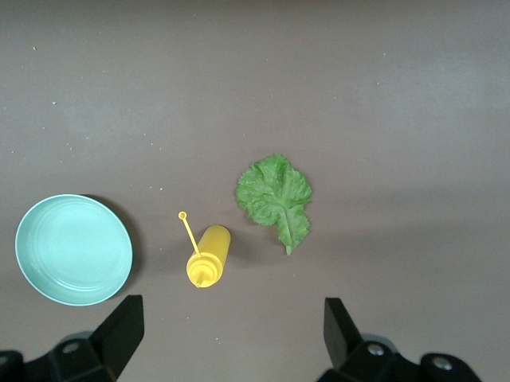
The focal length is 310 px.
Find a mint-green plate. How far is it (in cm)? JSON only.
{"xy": [73, 244], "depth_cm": 54.1}
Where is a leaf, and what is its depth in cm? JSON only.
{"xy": [273, 191], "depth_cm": 52.0}
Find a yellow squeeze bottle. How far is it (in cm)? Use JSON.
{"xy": [205, 263], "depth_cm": 39.4}
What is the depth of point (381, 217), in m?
0.54
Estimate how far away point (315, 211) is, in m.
0.54
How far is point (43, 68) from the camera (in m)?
0.50
